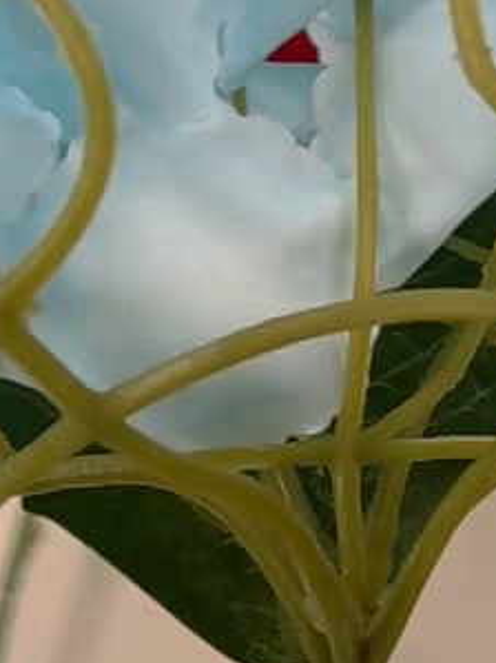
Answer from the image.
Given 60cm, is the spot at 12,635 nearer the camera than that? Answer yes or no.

yes

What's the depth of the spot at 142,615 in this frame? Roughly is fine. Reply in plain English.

The camera is separated from the spot at 142,615 by 25cm.

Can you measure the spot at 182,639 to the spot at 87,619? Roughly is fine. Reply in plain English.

The actual distance between the spot at 182,639 and the spot at 87,619 is close to 3cm.

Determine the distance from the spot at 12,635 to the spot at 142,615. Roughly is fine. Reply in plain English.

The spot at 12,635 and the spot at 142,615 are 5cm apart.

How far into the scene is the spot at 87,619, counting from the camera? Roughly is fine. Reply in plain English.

The depth of the spot at 87,619 is 26cm.

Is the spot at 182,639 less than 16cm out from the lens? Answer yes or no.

no

